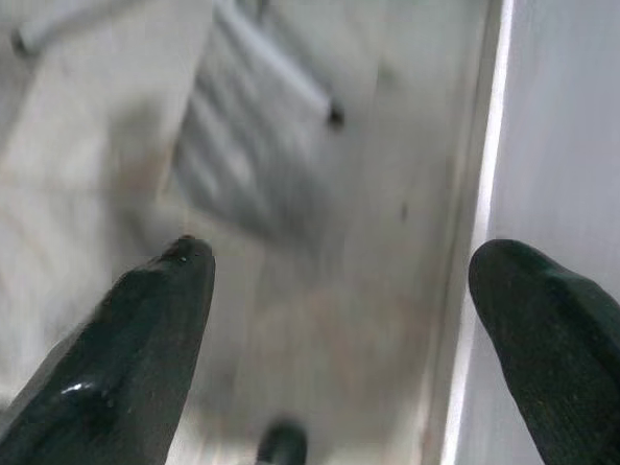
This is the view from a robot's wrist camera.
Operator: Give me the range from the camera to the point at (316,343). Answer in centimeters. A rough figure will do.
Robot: 65 centimeters
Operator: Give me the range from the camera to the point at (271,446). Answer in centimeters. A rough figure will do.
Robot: 61 centimeters
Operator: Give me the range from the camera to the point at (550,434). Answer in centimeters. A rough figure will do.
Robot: 7 centimeters
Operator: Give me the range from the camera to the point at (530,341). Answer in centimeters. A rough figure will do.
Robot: 8 centimeters
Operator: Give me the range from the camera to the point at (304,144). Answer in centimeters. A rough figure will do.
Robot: 75 centimeters
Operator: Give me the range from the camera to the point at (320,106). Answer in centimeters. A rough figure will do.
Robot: 74 centimeters
